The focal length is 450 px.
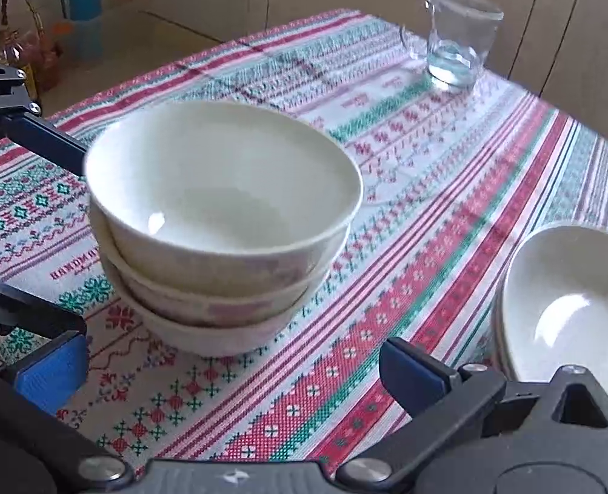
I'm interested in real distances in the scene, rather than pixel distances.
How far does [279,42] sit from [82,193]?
31.2 cm

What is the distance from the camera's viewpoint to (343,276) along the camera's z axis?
10.44 inches

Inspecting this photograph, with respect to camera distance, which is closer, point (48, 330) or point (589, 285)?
point (48, 330)

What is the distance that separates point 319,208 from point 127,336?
11.7cm

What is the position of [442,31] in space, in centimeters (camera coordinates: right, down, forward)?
(15.5, -22.5, 42.7)

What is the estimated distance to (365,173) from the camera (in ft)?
1.104

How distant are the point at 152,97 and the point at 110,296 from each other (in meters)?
0.219

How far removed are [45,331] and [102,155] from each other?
0.077 meters

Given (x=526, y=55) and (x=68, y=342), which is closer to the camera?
(x=68, y=342)

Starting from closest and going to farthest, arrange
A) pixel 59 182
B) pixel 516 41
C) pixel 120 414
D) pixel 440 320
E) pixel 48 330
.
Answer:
pixel 48 330, pixel 120 414, pixel 440 320, pixel 59 182, pixel 516 41

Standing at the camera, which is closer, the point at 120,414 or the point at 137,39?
the point at 120,414

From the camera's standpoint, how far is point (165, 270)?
145mm

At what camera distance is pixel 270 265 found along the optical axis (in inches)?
5.78

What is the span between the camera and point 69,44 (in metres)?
1.364

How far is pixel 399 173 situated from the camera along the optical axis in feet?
1.123

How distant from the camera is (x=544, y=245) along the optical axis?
254mm

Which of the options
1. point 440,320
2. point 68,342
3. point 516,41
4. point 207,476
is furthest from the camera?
point 516,41

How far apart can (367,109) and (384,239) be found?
0.166m

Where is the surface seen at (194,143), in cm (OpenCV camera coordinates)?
(-5.3, -5.0, 21.2)

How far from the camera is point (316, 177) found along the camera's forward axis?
0.681 feet

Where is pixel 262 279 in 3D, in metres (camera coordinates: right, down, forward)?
(-0.014, 0.011, 0.152)

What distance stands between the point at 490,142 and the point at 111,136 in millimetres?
349

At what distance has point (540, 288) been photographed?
0.861 ft
